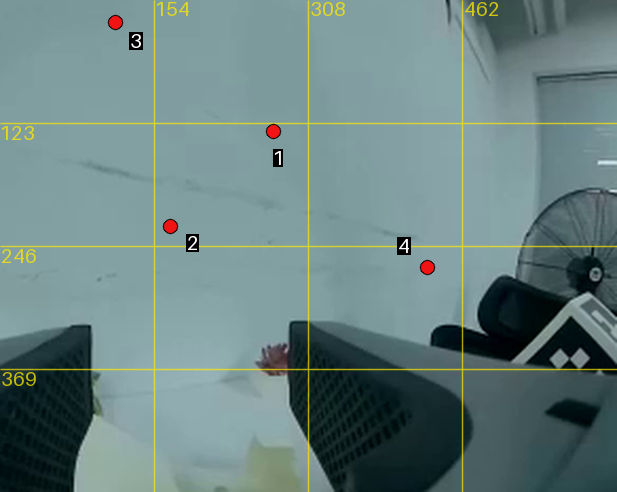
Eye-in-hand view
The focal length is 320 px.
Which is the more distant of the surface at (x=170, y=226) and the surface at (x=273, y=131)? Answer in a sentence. Between the surface at (x=170, y=226) and the surface at (x=273, y=131), the more distant from the lens is the surface at (x=273, y=131).
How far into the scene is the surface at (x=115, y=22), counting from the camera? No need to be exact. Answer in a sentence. The distance from the camera to the surface at (x=115, y=22) is 26 centimetres.
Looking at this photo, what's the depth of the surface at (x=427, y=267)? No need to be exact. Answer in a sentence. Seen from the camera, the surface at (x=427, y=267) lies at a depth of 121 centimetres.
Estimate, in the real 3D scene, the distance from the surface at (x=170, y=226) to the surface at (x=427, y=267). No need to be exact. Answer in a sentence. The estimated distance from the surface at (x=427, y=267) to the surface at (x=170, y=226) is 102 centimetres.
